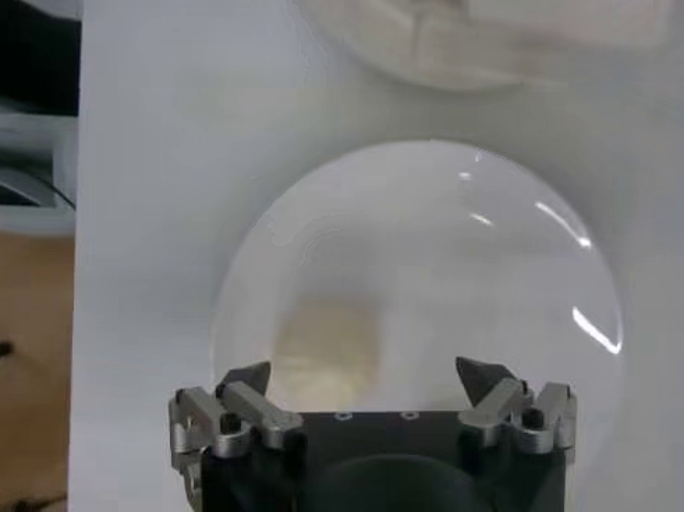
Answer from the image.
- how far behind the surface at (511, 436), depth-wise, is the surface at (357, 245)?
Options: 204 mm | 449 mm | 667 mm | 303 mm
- 204 mm
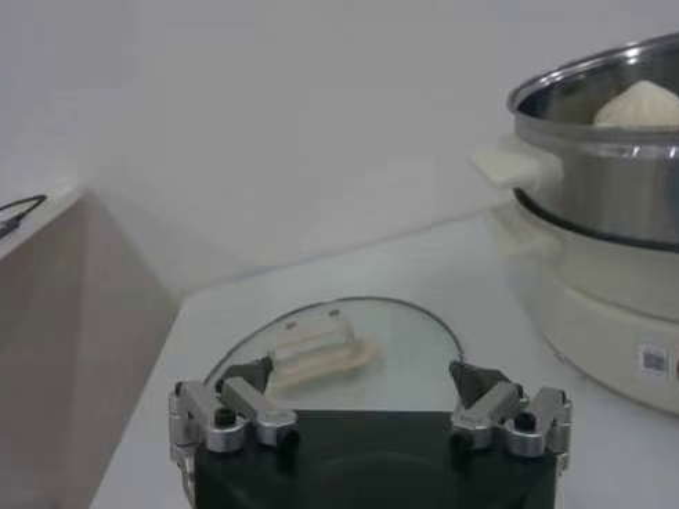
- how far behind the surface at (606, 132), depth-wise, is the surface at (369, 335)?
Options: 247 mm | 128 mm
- 247 mm
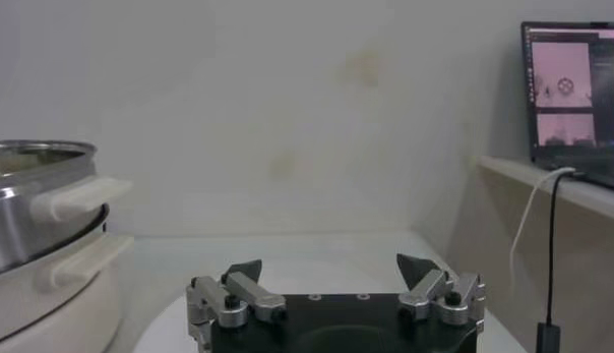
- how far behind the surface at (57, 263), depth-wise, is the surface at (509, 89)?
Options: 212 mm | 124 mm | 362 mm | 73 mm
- 362 mm
